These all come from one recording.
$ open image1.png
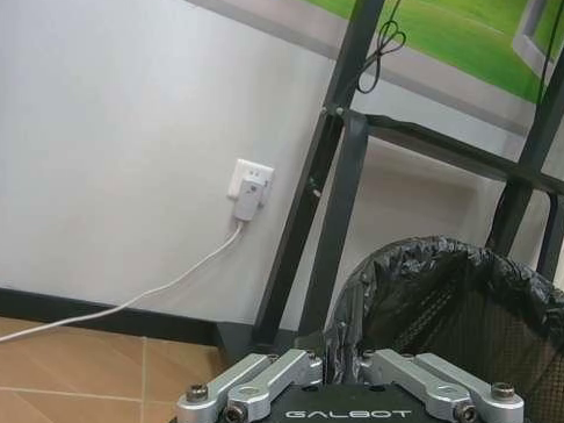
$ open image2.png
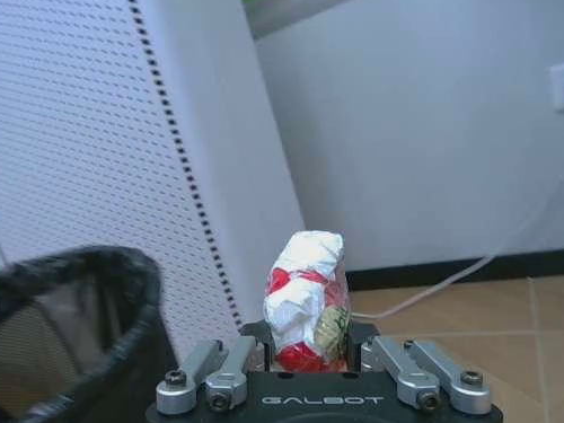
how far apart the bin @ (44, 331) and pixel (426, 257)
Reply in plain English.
Going straight from the bin @ (44, 331) to pixel (426, 257) covers 86.8 cm.
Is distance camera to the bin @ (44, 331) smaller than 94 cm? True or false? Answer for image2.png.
true
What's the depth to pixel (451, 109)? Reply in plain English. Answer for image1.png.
Pixel (451, 109) appears at a camera distance of 109.0 cm.
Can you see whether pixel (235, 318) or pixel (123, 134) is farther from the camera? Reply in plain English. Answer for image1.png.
Of pixel (235, 318) and pixel (123, 134), the one sitting further away is pixel (235, 318).
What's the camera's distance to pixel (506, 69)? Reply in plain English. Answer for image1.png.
In camera coordinates, pixel (506, 69) has a depth of 110.1 cm.
